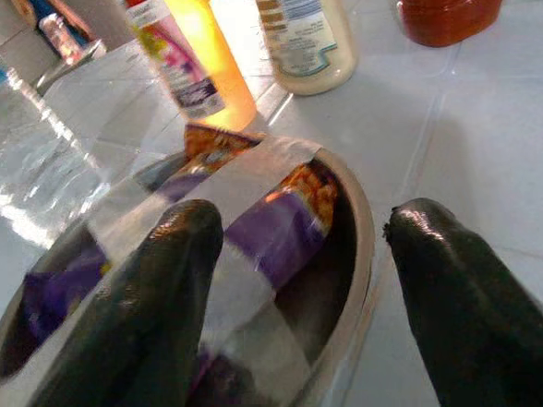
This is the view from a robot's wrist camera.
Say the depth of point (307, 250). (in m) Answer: The camera is 0.136 m from point (307, 250).
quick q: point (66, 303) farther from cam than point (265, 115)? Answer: No
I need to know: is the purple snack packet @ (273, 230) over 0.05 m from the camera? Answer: Yes
